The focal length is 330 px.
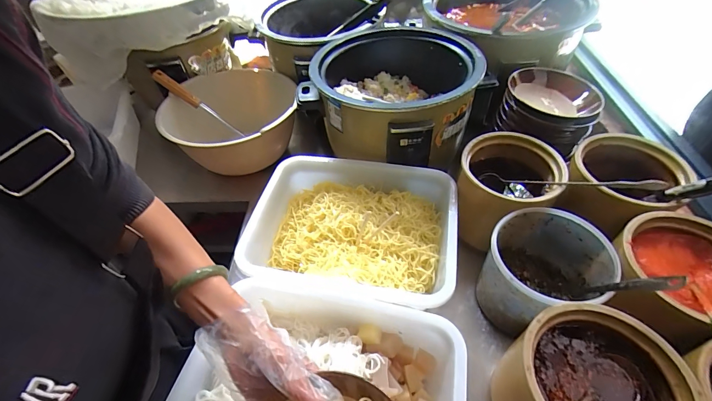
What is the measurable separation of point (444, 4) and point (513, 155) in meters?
0.64

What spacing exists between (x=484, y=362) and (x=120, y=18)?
901mm

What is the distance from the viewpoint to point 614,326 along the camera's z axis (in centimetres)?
37.5

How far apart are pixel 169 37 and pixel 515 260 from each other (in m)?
0.83

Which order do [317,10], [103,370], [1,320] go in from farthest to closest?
[317,10], [103,370], [1,320]

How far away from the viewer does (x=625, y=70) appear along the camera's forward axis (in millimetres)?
952

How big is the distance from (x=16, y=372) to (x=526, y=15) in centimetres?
105.8

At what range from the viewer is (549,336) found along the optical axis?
0.40 meters

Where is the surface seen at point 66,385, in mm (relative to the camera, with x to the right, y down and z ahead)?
(-167, 106, 191)

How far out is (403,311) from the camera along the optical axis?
440 mm

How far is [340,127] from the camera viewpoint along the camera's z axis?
0.64 m

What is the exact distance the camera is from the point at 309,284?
462mm

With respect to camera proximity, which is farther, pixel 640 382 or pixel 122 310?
pixel 640 382

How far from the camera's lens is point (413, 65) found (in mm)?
767

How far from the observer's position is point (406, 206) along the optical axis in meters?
0.61

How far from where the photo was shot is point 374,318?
464 mm

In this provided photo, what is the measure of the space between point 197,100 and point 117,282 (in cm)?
70.7

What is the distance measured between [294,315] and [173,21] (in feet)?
2.12

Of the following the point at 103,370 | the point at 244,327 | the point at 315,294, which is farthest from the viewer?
the point at 315,294

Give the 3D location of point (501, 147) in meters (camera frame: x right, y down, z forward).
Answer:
(0.265, -0.097, 0.605)

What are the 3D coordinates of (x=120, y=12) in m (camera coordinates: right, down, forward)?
(-0.457, -0.364, 0.642)

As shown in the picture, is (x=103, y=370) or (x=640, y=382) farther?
(x=640, y=382)

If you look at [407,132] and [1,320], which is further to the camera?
[407,132]
